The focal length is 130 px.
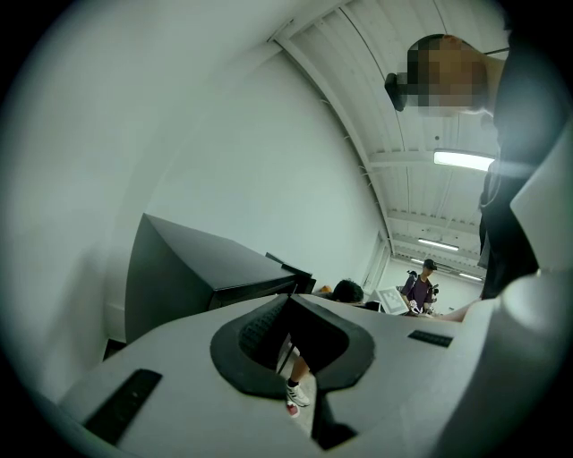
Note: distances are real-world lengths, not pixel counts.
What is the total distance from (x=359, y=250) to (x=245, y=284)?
8.484 feet

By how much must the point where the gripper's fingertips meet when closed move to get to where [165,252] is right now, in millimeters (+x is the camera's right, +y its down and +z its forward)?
(-196, -16, 56)

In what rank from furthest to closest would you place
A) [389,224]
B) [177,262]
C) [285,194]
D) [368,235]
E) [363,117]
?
[389,224] > [368,235] > [363,117] > [285,194] > [177,262]

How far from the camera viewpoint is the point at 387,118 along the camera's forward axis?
108.2cm

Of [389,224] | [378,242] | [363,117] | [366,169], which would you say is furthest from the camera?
[378,242]

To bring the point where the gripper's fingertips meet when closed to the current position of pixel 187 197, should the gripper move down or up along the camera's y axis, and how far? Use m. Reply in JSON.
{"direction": "up", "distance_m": 0.223}

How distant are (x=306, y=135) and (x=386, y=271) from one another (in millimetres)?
5315

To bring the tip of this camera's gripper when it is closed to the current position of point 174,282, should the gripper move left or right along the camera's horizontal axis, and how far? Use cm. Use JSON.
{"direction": "left", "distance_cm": 16.0}

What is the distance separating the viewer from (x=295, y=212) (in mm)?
1141

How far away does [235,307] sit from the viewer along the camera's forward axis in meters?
0.08

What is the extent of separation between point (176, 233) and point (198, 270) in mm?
188

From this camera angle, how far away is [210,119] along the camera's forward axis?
0.60 meters

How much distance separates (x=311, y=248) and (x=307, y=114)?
52.18 inches

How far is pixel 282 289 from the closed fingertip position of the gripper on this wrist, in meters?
0.35

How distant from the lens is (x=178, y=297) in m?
0.14

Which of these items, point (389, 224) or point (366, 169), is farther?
point (389, 224)

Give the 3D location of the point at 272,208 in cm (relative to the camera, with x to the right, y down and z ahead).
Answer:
(-10.4, -14.6, 99.5)

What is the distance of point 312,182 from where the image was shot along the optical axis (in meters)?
1.21

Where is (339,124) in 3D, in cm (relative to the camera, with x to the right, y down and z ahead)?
(65.6, -128.2, 136.4)

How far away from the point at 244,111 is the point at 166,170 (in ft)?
2.03

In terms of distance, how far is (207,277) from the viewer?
0.13 metres

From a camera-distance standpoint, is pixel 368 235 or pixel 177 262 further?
pixel 368 235

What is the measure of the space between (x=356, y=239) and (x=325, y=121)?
5.887 ft

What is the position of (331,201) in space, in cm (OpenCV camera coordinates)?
(50.7, -30.0, 146.0)

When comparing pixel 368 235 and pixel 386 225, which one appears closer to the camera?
pixel 368 235

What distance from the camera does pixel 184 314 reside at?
0.13 meters

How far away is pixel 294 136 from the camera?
0.99 metres
